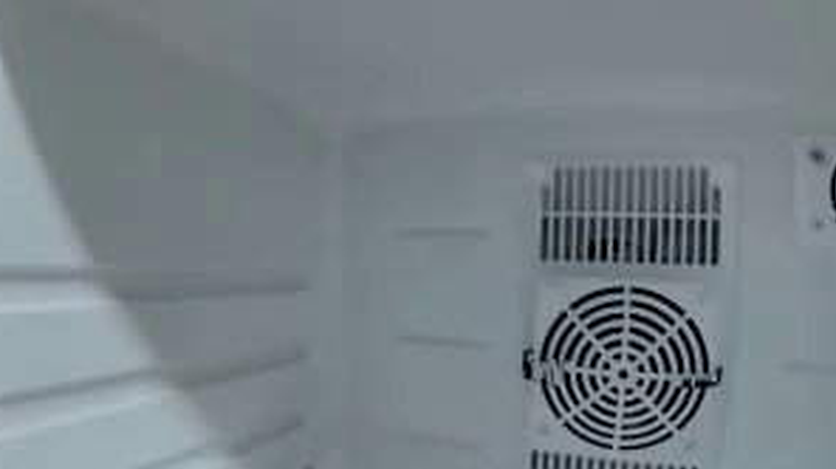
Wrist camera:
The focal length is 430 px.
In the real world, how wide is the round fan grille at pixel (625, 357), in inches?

3.1 inches

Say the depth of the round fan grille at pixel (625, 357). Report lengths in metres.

0.193 metres

